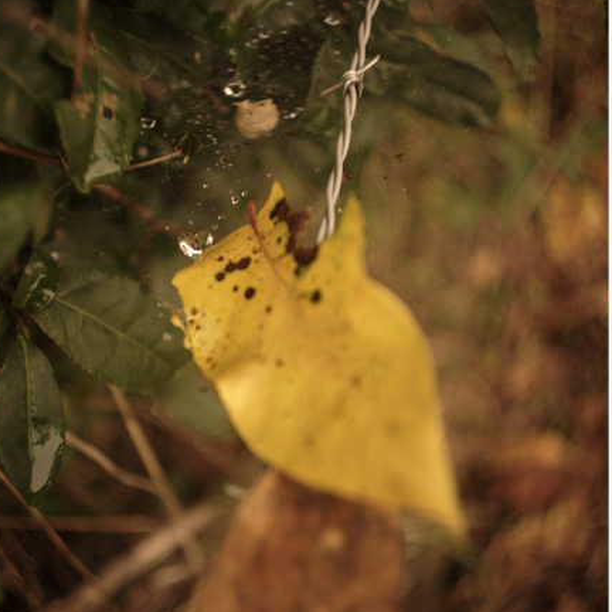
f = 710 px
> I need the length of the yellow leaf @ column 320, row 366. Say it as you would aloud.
Ten centimetres.
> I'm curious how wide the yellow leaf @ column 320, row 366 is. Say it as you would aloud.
Six centimetres.
